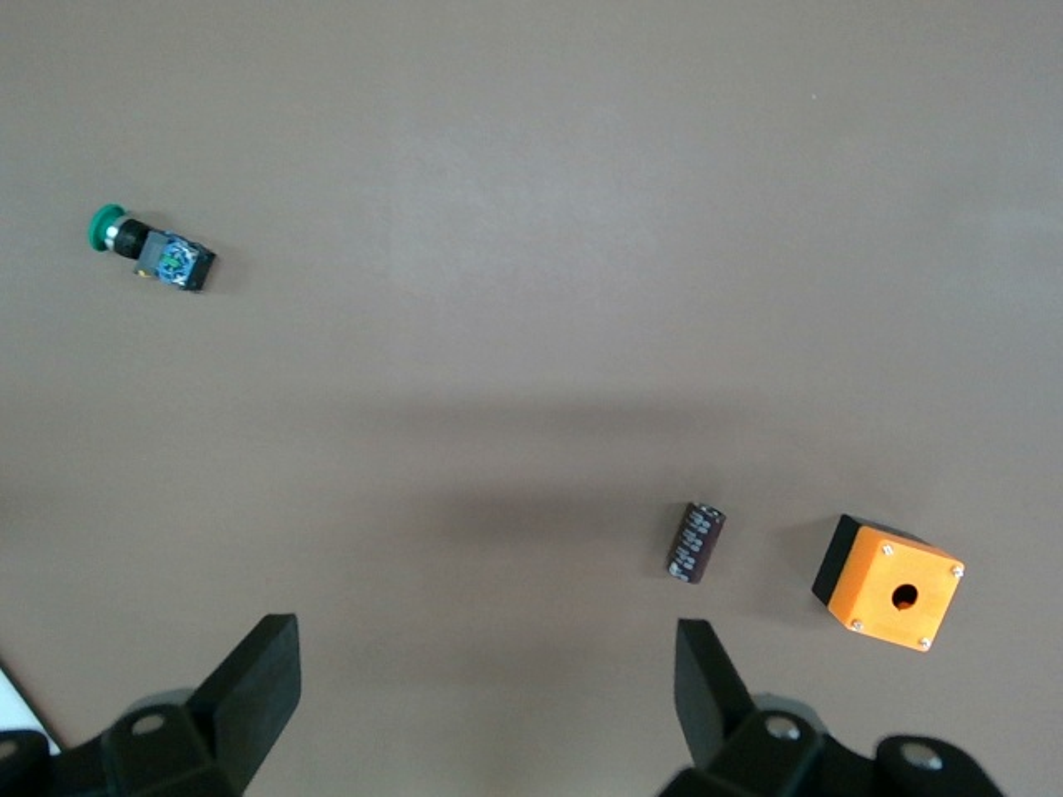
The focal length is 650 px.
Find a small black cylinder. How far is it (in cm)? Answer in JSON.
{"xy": [696, 542], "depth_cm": 52.5}
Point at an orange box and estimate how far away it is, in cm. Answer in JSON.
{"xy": [891, 583], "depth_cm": 49.4}
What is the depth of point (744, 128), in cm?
50.0
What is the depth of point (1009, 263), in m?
0.521
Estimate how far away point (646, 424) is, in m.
0.535
